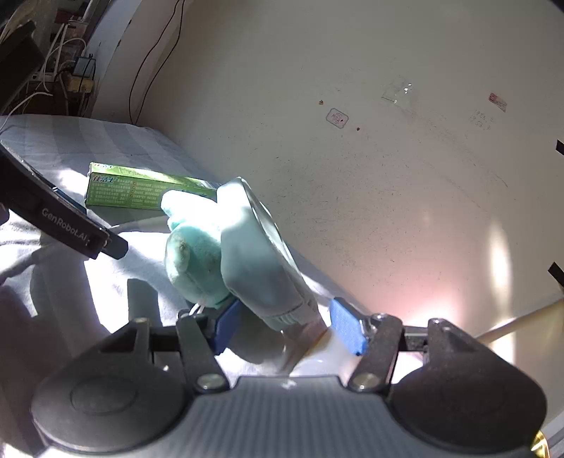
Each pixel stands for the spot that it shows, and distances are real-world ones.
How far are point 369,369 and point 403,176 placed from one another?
35.9 centimetres

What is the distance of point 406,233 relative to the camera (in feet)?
1.210

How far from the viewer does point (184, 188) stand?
1.026 feet

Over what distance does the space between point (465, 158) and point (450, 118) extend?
0.212ft

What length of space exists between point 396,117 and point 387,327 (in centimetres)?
36.5

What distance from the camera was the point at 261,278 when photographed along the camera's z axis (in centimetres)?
14.5

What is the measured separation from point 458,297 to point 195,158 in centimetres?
58.4

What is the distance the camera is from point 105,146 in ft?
1.191

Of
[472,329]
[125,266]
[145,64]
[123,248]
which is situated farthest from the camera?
[145,64]

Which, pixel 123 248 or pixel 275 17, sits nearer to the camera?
pixel 123 248

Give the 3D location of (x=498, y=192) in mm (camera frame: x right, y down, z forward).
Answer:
(312, -72, 288)

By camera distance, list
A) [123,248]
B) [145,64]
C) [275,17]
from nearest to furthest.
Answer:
[123,248]
[275,17]
[145,64]

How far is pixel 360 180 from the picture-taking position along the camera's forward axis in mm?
390

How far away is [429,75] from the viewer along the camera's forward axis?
0.995ft

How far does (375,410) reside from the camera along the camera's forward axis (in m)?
0.045

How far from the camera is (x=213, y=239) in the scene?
0.201 m

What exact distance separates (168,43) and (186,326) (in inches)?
30.80

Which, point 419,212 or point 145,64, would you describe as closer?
point 419,212

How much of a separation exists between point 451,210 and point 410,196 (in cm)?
6.8

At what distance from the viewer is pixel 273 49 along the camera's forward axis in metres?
0.415

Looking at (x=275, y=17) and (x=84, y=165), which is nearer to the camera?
(x=84, y=165)

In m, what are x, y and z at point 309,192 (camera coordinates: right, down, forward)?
(0.036, -0.082, 0.434)

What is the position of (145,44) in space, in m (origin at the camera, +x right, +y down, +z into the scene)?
(-0.383, -0.530, 0.473)
